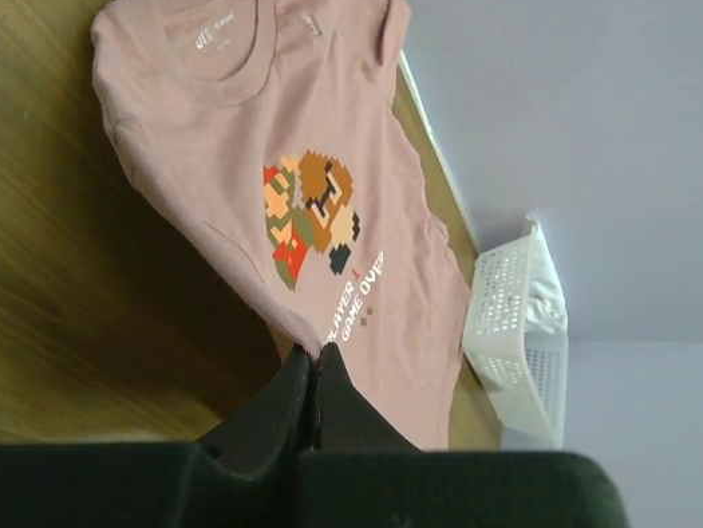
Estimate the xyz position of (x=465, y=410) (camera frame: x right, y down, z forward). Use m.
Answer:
(0.177, 0.228, 0.810)

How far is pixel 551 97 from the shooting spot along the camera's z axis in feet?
2.318

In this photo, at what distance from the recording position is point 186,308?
0.349 m

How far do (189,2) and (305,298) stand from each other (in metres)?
0.247

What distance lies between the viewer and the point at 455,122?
30.55 inches

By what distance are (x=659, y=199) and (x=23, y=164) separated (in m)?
0.798

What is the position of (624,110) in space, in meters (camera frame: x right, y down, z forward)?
(0.352, -0.198, 0.691)

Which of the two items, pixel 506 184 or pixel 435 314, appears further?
pixel 506 184

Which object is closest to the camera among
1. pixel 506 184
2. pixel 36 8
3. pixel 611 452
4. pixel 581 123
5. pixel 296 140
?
pixel 36 8

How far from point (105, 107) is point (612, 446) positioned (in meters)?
0.962

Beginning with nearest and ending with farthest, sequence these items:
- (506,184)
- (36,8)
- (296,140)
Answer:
1. (36,8)
2. (296,140)
3. (506,184)

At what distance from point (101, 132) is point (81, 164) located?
1.00 inches

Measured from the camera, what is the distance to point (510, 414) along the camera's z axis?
2.909ft

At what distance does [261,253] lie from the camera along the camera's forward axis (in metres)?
0.403

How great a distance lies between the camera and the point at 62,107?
28.6 cm

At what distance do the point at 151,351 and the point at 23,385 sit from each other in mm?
79

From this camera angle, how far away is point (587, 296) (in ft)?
3.177

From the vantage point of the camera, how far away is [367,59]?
59.7cm

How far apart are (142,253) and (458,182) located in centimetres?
62.5

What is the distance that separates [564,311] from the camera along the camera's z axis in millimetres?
991

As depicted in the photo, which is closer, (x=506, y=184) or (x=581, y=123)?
(x=581, y=123)

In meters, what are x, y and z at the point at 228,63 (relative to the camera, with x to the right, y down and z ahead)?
(-0.095, -0.154, 0.407)
